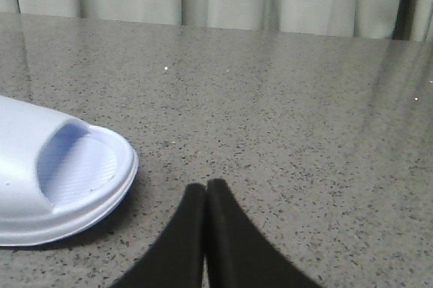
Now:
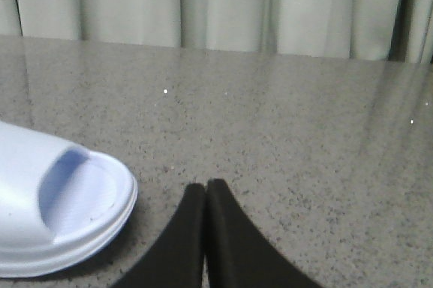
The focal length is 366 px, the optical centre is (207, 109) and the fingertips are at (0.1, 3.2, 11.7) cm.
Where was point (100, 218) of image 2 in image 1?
[100, 189]
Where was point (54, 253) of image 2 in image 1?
[53, 222]
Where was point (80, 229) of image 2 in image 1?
[80, 200]
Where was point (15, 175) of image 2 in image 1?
[13, 146]
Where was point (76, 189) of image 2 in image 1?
[75, 161]
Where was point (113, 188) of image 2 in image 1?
[114, 161]
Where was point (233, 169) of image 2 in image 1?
[234, 144]
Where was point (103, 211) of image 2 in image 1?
[103, 182]
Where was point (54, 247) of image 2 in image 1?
[53, 217]
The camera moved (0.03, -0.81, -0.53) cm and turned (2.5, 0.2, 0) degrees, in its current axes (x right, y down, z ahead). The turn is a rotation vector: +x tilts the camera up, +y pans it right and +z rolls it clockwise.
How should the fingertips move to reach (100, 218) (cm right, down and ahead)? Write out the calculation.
Same point in image 1: (100, 189)
Lens distortion: small
Without the rotation = (100, 189) rotated by (-2.5, -0.2, 0) degrees = (97, 206)
Disparity in y = 206 - 218 = -12 px
Pixels from centre = 206 - 109 = 97 px
Depth = (focal length * move down - pixels from centre * move ahead) / disparity = (366 * (-0.81) - 97 * (-0.53)) / (-12) = (-296.46 - (-51.41)) / (-12) = -245.05 / (-12) = 20.4 cm
Right of the camera = (x - centre x) * depth / focal length = (100 - 207) * 20.4 / 366 = -6.0 cm
Down from the camera = (y - centre y) * depth / focal length = (218 - 109) * 20.4 / 366 = 6.1 cm
From the fingertips = (right, down, depth) - fingertips = (-6.0, 6.1, 20.4) - (0.1, 3.2, 11.7) = (-6.1, 2.9, 8.7) cm
Between the fingers? no
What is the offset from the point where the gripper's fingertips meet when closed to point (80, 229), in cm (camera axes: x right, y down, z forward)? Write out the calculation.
Same point in image 1: (80, 200)
Lens distortion: small
Without the rotation = (80, 200) rotated by (-2.5, -0.2, 0) degrees = (77, 217)
Disparity in y = 217 - 229 = -12 px
Pixels from centre = 217 - 109 = 108 px
Depth = (focal length * move down - pixels from centre * move ahead) / disparity = (366 * (-0.81) - 108 * (-0.53)) / (-12) = (-296.46 - (-57.24)) / (-12) = -239.22 / (-12) = 19.9 cm
Right of the camera = (x - centre x) * depth / focal length = (80 - 207) * 19.9 / 366 = -6.9 cm
Down from the camera = (y - centre y) * depth / focal length = (229 - 109) * 19.9 / 366 = 6.5 cm
From the fingertips = (right, down, depth) - fingertips = (-6.9, 6.5, 19.9) - (0.1, 3.2, 11.7) = (-7.0, 3.3, 8.2) cm
Between the fingers? no
